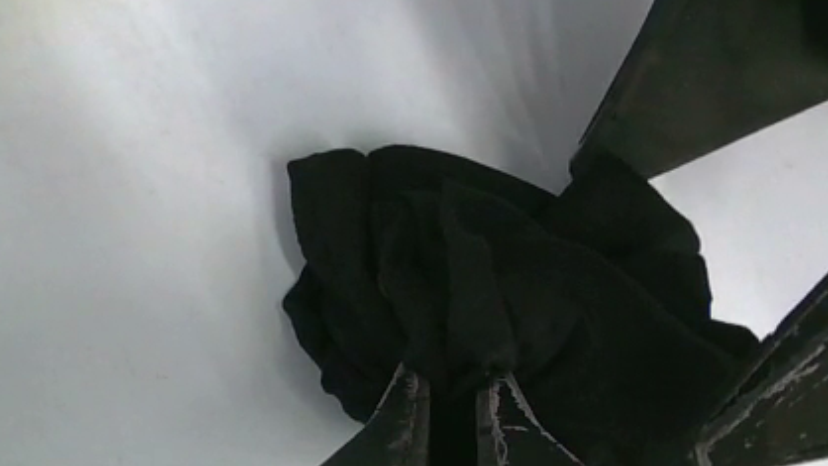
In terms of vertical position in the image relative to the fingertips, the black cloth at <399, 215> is further up.
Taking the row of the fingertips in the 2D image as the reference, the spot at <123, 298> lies above it.
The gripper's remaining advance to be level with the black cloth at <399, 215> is 0.028m.
